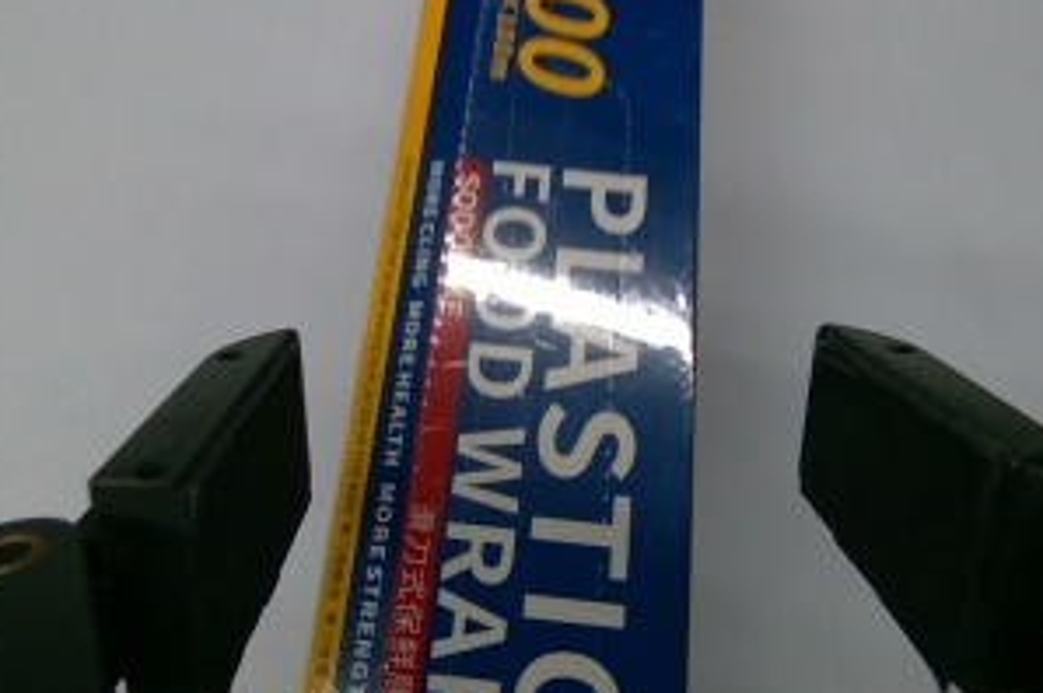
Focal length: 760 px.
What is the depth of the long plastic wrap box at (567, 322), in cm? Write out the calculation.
Real size ≈ 4.9 cm
Endpoints: (367, 318), (693, 326)
Apparent size = √((693 − 367)² + (326 − 318)²) = 326 px
Depth = focal length × real size ÷ apparent size = 760 × 4.9 ÷ 326 = 11.4 cm
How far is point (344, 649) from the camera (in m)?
0.100
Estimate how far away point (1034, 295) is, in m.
0.170
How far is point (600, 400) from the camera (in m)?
0.110
